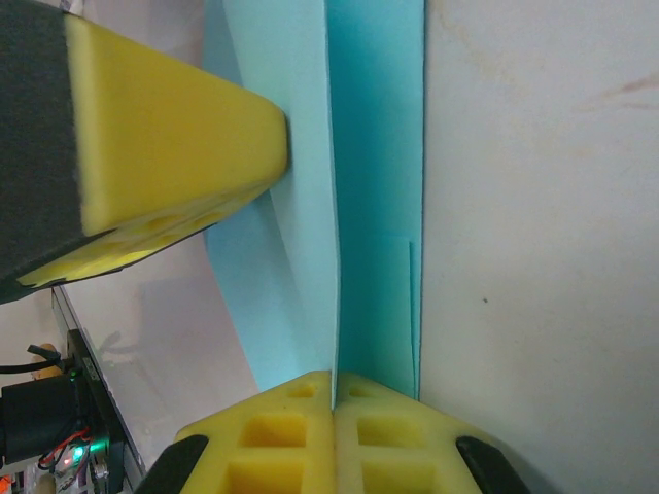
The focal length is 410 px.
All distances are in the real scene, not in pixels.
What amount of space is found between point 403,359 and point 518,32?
0.06 m

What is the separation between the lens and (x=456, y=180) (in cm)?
7.5

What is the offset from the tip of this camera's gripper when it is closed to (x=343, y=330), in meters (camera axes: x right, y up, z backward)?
(0.002, 0.014, -0.001)

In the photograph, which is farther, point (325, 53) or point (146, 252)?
point (146, 252)

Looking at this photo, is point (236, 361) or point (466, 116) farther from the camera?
point (236, 361)

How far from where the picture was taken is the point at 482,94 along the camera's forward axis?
0.230ft

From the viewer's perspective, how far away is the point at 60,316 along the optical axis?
1.747 ft

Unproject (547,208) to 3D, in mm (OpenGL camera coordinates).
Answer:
(34, 6, -63)

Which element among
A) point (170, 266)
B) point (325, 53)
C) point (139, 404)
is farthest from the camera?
point (139, 404)

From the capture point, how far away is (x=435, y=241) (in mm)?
79

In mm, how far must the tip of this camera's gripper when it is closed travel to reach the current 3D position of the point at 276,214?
49

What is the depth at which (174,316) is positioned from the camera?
197mm

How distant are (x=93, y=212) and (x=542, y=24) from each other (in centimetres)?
7.8

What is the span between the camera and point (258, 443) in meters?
0.07

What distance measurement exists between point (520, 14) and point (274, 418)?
7.9 centimetres

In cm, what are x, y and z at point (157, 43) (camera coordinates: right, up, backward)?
(-8.3, 9.9, -19.5)

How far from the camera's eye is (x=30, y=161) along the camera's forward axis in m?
0.07

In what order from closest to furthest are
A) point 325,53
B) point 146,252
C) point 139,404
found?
point 325,53, point 146,252, point 139,404

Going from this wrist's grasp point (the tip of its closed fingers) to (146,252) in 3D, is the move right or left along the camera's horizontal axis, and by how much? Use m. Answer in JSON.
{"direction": "left", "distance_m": 0.051}

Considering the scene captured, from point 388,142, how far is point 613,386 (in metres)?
0.06

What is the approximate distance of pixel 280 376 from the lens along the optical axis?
0.12 m

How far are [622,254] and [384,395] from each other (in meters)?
0.05

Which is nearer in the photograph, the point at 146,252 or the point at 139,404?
the point at 146,252

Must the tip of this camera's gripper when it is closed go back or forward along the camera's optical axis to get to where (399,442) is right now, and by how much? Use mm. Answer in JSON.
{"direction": "back", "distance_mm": 21}

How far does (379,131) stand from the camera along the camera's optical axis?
8.4cm

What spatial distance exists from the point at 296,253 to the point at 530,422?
0.215ft

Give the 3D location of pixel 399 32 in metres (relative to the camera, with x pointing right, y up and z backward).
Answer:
(0.014, 0.042, -0.079)
